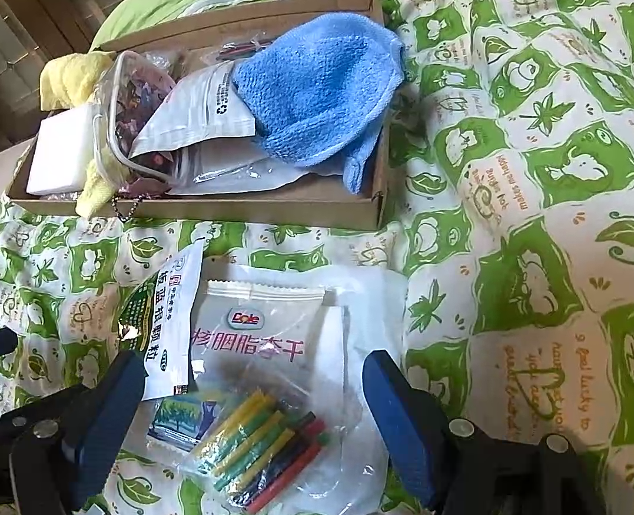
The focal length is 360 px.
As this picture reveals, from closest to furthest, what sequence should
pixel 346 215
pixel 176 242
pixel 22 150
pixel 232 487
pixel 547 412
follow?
pixel 547 412
pixel 232 487
pixel 346 215
pixel 176 242
pixel 22 150

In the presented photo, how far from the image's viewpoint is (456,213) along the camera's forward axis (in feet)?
0.590

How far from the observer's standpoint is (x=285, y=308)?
0.527ft

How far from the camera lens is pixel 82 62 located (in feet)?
0.729

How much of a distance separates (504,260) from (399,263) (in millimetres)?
65

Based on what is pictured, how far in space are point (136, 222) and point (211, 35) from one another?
0.203 m

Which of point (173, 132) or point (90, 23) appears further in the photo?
point (90, 23)

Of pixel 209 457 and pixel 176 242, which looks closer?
pixel 209 457

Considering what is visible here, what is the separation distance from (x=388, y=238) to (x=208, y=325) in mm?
103

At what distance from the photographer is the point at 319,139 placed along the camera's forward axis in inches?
7.30

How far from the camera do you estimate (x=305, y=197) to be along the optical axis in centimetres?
20.6

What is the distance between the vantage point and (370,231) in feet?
0.652

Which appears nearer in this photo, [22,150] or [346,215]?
[346,215]

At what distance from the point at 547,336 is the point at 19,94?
6.340 feet

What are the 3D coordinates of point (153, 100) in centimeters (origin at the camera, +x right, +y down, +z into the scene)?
(-10.7, -10.8, 21.3)

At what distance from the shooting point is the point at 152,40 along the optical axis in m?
0.297

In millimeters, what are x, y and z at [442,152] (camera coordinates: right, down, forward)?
(69, -55, 182)

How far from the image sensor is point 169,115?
18.1 centimetres

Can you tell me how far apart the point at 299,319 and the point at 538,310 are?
0.320 feet

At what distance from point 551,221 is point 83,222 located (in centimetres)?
29.1

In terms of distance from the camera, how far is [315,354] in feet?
0.488

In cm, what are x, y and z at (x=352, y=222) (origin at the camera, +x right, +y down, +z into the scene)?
(1.9, -1.9, 19.5)

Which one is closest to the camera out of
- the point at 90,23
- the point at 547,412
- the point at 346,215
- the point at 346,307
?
the point at 547,412
